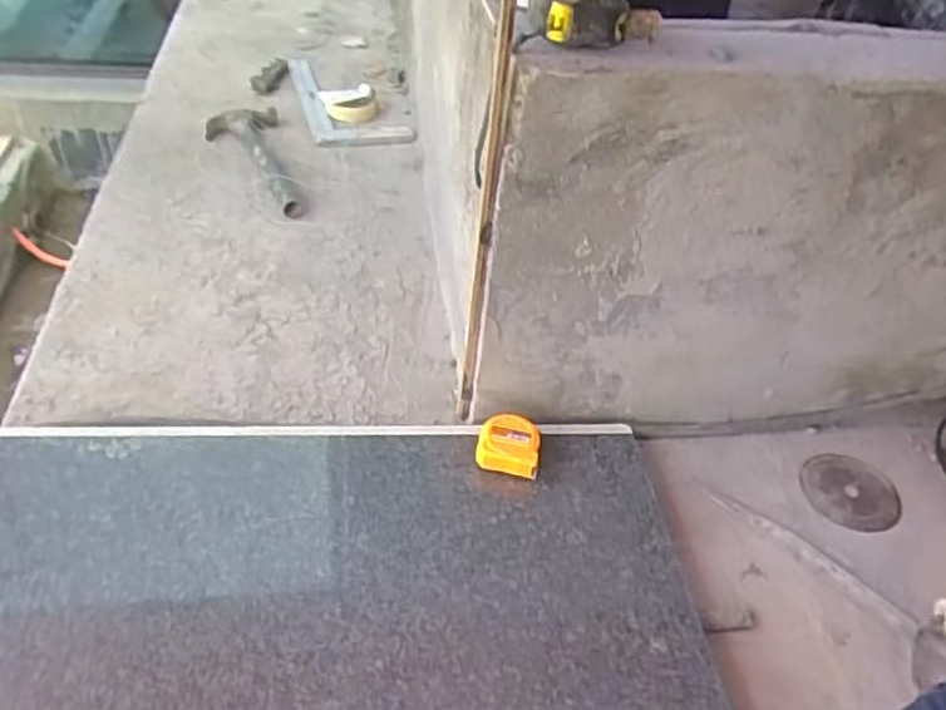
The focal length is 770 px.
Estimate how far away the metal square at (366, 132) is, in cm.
139.6
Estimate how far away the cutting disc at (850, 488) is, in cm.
80.7
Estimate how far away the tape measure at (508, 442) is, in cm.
75.3
